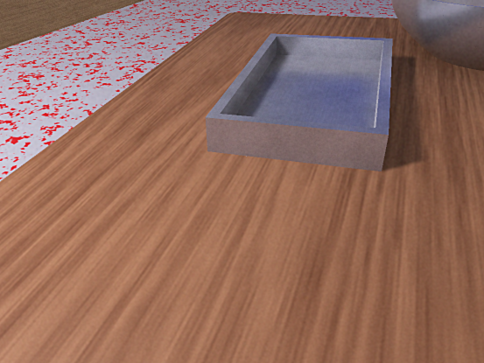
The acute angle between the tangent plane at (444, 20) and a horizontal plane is 72 deg.
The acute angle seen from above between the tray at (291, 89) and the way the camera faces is 16 deg.
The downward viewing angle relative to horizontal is 32 deg.
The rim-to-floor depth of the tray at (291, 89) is 17 millimetres.
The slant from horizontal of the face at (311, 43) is 90 deg.
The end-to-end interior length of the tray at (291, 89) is 173 millimetres.
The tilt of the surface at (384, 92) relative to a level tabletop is 0 deg.
